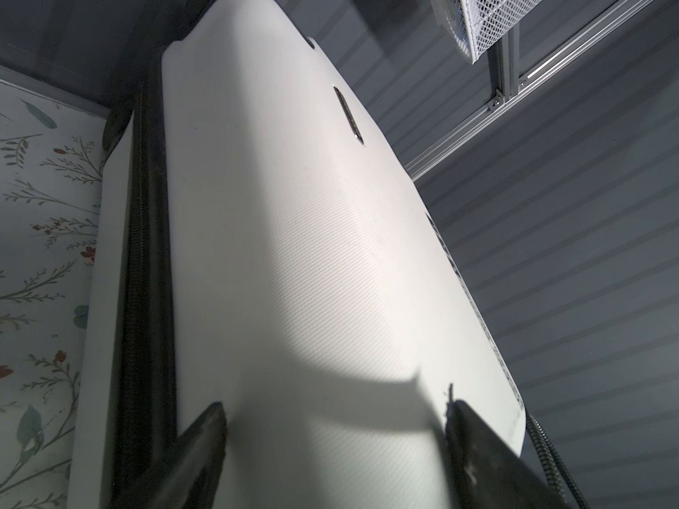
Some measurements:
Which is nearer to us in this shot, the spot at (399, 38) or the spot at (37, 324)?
the spot at (37, 324)
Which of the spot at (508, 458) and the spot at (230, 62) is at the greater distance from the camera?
the spot at (230, 62)
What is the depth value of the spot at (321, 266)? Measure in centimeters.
~10.1 cm
